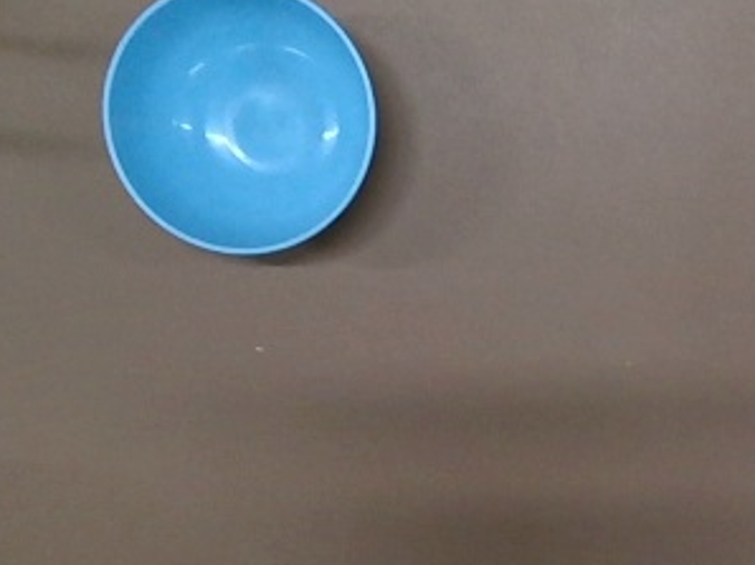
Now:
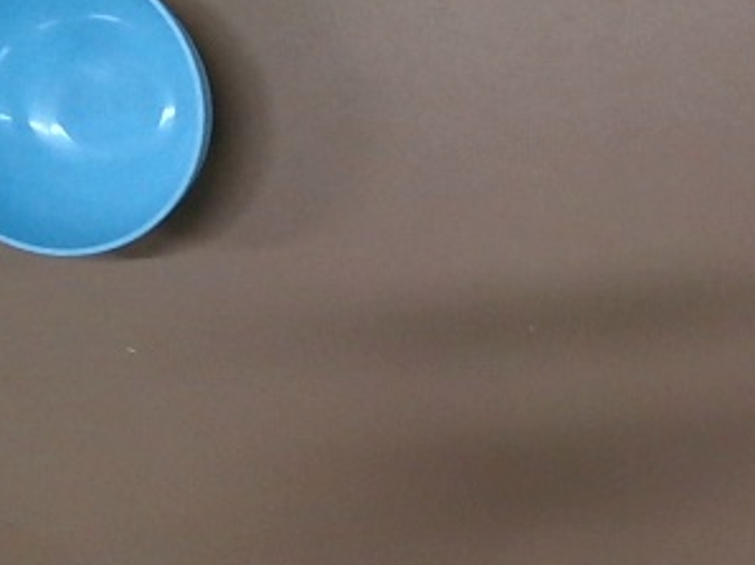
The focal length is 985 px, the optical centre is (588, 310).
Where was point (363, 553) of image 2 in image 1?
[449, 559]
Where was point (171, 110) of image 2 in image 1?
[333, 136]
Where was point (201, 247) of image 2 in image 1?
[339, 260]
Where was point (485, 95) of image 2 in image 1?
[612, 149]
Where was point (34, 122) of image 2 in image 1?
[209, 134]
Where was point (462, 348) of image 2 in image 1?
[564, 375]
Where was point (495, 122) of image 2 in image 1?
[618, 174]
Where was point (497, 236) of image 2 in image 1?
[608, 276]
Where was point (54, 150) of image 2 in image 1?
[224, 160]
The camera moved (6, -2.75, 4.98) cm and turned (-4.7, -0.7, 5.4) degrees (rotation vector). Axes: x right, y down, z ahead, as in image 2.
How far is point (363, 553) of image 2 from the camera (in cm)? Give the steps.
Same point in image 1: (449, 559)
Lens distortion: small
Corrected for the turn = (449, 559) rotated by (4.7, 0.7, -5.4) degrees = (483, 486)
Shift in x = 483 − 363 = 120 px
Pixels from centre = 483 − 588 = -105 px
Depth = (focal length × move right − pixels from centre × move ahead) ÷ shift = (985 × 6 − (-105) × 4.98) ÷ 120 = (5910 − (-522.9)) ÷ 120 = 6432.9 ÷ 120 = 53.6 cm
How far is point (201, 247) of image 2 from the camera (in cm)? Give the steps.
Same point in image 1: (339, 260)
Lens distortion: small
Corrected for the turn = (339, 260) rotated by (4.7, 0.7, -5.4) degrees = (343, 202)
Shift in x = 343 − 201 = 142 px
Pixels from centre = 343 − 588 = -245 px
Depth = (focal length × move right − pixels from centre × move ahead) ÷ shift = (985 × 6 − (-245) × 4.98) ÷ 142 = (5910 − (-1220.1)) ÷ 142 = 7130.1 ÷ 142 = 50.2 cm
